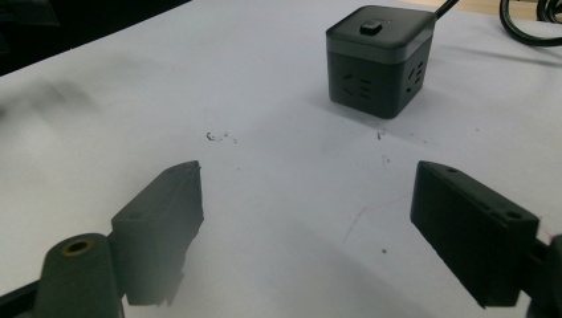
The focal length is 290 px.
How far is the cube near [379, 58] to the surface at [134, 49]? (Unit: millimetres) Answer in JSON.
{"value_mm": 351}
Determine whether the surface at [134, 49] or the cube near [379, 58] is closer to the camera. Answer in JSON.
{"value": "cube near [379, 58]"}
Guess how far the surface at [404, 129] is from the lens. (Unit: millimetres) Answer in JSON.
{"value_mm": 202}
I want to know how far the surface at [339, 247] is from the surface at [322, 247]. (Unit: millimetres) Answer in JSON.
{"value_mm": 9}
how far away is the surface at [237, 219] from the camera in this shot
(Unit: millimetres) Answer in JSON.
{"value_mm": 173}
